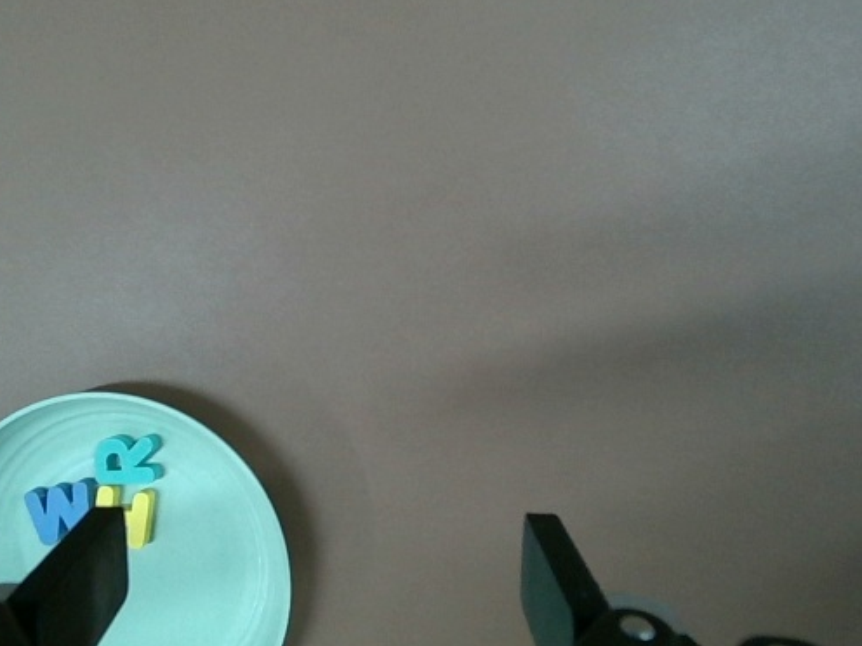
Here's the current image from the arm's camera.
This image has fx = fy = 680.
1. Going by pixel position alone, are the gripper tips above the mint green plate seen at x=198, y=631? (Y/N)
Y
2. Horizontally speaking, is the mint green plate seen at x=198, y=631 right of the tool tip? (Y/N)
N
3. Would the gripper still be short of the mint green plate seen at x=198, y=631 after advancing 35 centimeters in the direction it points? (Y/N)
N
